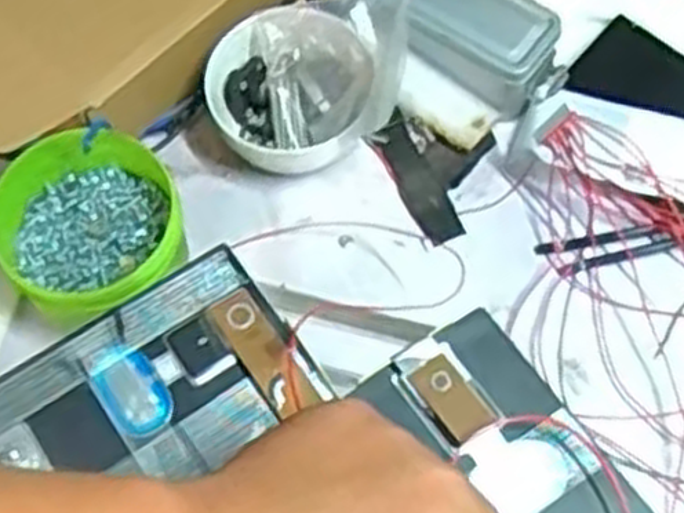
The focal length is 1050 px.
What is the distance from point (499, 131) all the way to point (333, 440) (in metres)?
0.441

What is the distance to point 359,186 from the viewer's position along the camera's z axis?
0.736 meters

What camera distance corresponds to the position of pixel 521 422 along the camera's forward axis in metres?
0.451

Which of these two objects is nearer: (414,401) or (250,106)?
(414,401)

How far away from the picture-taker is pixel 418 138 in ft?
2.457

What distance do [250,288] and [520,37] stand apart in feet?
1.068

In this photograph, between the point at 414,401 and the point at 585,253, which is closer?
the point at 414,401

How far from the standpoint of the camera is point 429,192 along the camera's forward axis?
28.72 inches

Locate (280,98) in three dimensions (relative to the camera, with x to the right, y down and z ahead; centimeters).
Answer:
(-4.3, -10.9, 72.7)

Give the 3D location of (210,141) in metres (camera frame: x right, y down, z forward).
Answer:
(-0.094, -0.082, 0.746)

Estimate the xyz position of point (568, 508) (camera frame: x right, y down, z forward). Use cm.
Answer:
(9.4, 10.5, 44.0)

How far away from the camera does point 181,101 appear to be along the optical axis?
0.753 m

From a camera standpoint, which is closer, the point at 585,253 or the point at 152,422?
the point at 152,422

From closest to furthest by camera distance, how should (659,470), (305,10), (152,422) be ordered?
(152,422)
(659,470)
(305,10)

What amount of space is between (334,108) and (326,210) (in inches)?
2.77

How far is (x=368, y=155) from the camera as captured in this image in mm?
740

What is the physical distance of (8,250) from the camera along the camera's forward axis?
0.682 m

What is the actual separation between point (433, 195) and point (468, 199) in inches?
0.93

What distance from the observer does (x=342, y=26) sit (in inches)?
28.02

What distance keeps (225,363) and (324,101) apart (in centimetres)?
30.2

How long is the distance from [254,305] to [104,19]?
0.308 metres

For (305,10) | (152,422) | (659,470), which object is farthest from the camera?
(305,10)

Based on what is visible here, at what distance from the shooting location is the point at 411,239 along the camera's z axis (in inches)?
28.19
